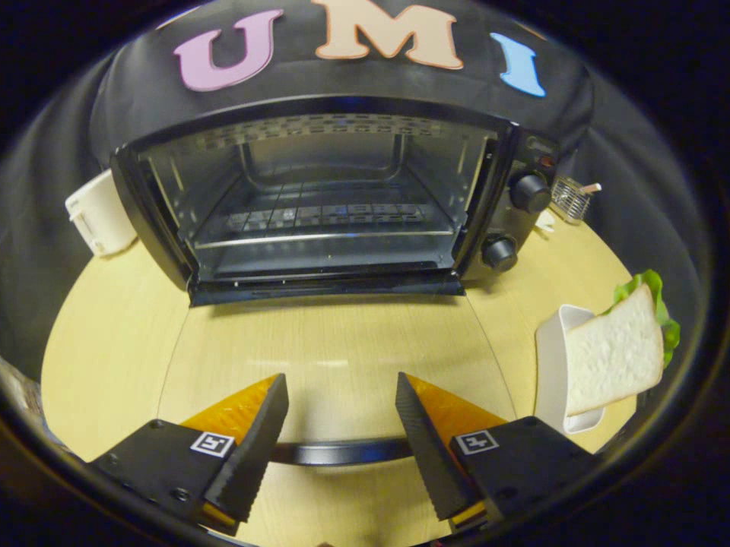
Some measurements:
Judging by eye, the spot at (x=457, y=446) is 0.062 m from the camera.
Judging by eye, the black toaster oven seen at (x=342, y=204) is 0.290 m from the camera.
Judging by eye, the white dish seen at (x=550, y=357) is 0.170 m from the camera.
Judging by eye, the spot at (x=516, y=175) is 0.149 m from the camera.
Judging by eye, the spot at (x=201, y=397) is 0.149 m from the camera.
Judging by eye, the spot at (x=449, y=197) is 0.216 m from the camera.
Measured from the camera, the spot at (x=374, y=263) is 0.232 m away.
Relative to the camera, the spot at (x=442, y=386) sits at a depth of 0.176 m.
